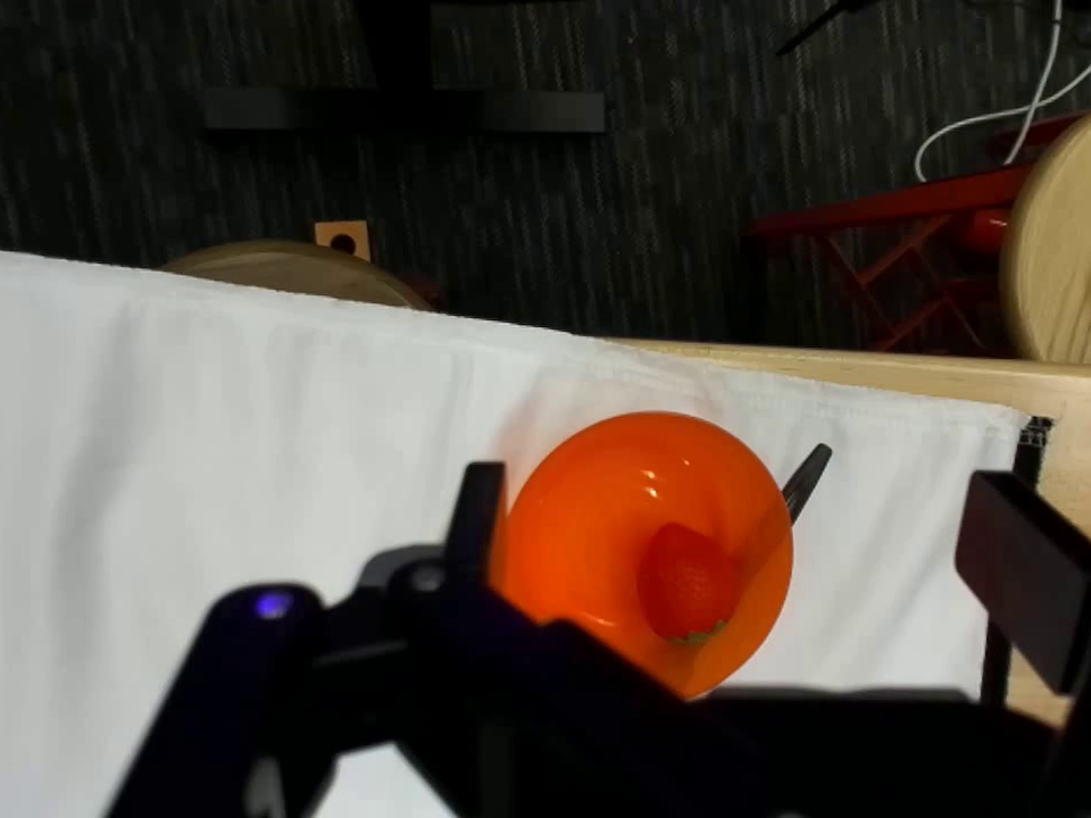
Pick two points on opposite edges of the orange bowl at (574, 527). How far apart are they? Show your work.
Real size ≈ 11.7 cm
Edge pixels: (531, 473), (783, 605)
Size in the image = sqrt((783 - 531)^2 + (605 - 473)^2) = 284 px
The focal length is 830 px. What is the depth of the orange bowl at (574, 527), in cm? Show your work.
Depth = focal length * real size / size in the image = 830 * 11.7 / 284 = 34.2 cm
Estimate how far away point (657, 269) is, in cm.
140.3
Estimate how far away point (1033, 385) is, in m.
0.408
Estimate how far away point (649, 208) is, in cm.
139.5
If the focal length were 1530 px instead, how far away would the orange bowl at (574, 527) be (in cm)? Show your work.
Depth = focal length * real size / size in the image = 1530 * 11.7 / 284 = 63.0 cm
